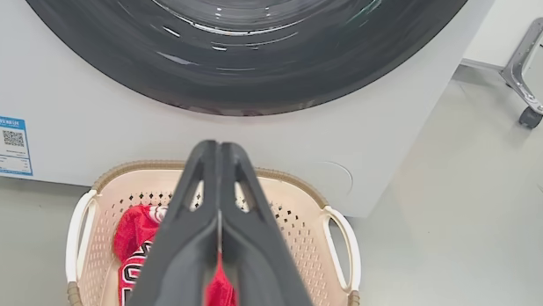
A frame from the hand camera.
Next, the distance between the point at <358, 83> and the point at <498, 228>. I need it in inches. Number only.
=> 20
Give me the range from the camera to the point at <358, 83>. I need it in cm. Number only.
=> 46
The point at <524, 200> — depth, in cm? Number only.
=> 89
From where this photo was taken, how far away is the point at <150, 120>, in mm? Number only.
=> 527
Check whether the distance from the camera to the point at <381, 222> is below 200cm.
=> yep
